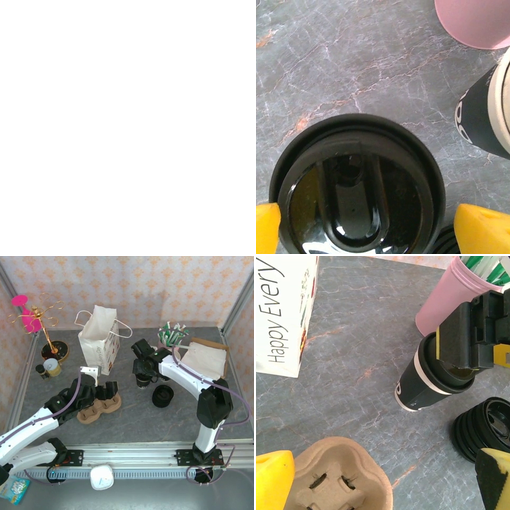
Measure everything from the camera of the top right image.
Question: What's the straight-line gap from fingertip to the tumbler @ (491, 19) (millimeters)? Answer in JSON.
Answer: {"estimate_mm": 178}

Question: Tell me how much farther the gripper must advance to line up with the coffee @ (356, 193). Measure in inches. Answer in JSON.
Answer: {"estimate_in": 0.3}

